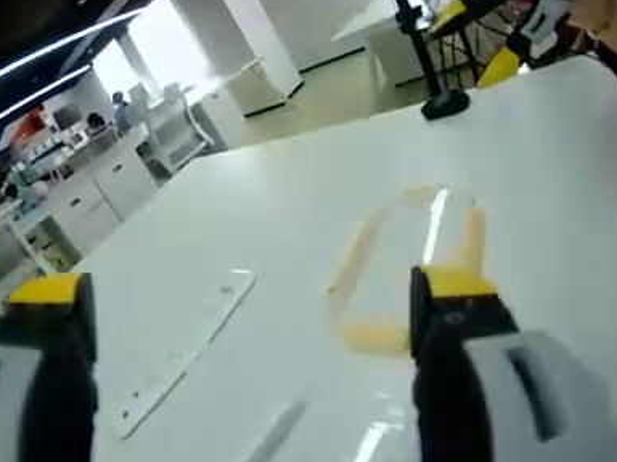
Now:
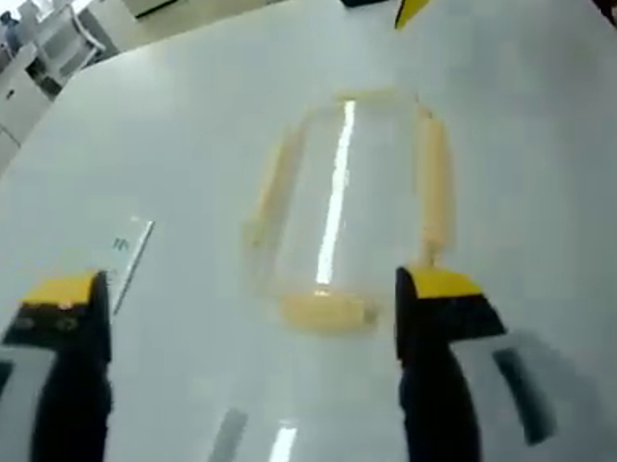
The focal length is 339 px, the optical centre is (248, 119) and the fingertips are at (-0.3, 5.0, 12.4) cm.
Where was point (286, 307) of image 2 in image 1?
[351, 335]
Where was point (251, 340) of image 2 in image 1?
[321, 357]
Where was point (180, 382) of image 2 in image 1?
[256, 386]
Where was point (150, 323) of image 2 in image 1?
[240, 346]
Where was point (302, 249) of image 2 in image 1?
[370, 294]
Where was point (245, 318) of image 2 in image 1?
[319, 341]
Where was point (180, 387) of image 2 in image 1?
[255, 389]
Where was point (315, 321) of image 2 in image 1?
[373, 344]
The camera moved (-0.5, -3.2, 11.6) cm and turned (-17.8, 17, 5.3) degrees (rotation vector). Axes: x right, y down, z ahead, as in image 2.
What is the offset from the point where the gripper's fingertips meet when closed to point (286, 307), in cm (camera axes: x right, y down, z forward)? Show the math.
Match in image 1: (351, 335)
Lens distortion: too large to triangulate
Estimated depth: about 22.4 cm
Right of the camera: about 2.9 cm
Down from the camera: about 14.0 cm
Offset = (right, down, depth) - fingertips = (2.9, 14.0, 22.4) - (-0.3, 5.0, 12.4) = (3.2, 9.0, 10.0) cm
Between the fingers? no
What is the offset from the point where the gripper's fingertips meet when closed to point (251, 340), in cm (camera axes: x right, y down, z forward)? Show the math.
Match in image 1: (321, 357)
Lens distortion: too large to triangulate
Estimated depth: about 21.4 cm
Right of the camera: about 0.2 cm
Down from the camera: about 16.5 cm
Offset = (right, down, depth) - fingertips = (0.2, 16.5, 21.4) - (-0.3, 5.0, 12.4) = (0.5, 11.5, 9.0) cm
Between the fingers? no
